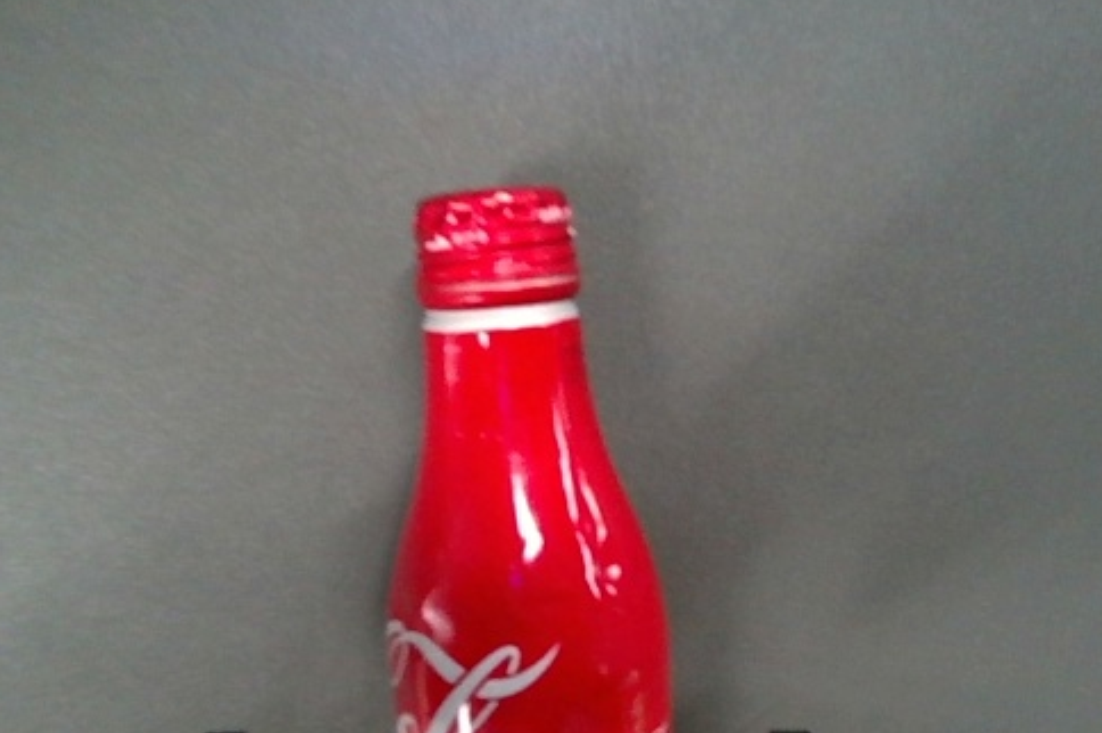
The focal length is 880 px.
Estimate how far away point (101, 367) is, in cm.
17.0
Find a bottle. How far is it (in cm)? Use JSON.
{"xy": [527, 611], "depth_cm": 14.0}
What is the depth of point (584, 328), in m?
0.179
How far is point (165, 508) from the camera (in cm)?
17.6
